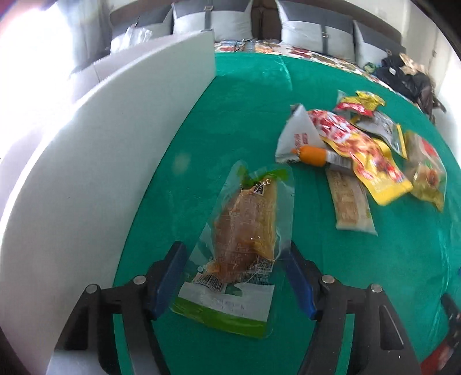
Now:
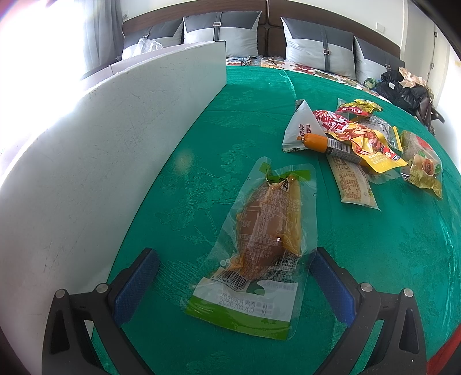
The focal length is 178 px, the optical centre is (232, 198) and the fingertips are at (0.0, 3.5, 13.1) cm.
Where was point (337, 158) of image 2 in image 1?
[335, 172]
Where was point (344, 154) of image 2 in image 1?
[344, 169]
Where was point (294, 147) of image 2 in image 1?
[288, 159]
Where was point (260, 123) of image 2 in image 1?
[251, 126]
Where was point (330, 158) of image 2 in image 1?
[328, 173]
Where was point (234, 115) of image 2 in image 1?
[222, 117]
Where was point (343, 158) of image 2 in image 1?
[342, 172]
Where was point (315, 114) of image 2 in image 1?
[313, 117]
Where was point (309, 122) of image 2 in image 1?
[306, 131]
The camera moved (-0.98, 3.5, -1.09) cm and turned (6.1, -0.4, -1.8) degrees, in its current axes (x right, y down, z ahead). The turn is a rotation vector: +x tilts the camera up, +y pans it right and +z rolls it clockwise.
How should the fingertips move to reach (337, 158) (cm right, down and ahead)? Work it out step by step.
Same point in image 1: (335, 172)
Lens distortion: too large to triangulate
Estimated depth ≈ 15.4 cm
Right of the camera ≈ 10.6 cm
Down from the camera ≈ -4.1 cm
Offset = (right, down, depth) − fingertips = (10.6, -4.1, 15.4) − (0.0, 3.5, 13.1) = (10.6, -7.6, 2.3) cm
Between the fingers? no
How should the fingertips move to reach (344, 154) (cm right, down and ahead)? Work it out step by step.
Same point in image 1: (344, 169)
Lens distortion: too large to triangulate
Estimated depth ≈ 14.6 cm
Right of the camera ≈ 11.0 cm
Down from the camera ≈ -4.3 cm
Offset = (right, down, depth) − fingertips = (11.0, -4.3, 14.6) − (0.0, 3.5, 13.1) = (11.0, -7.8, 1.5) cm
Between the fingers? no
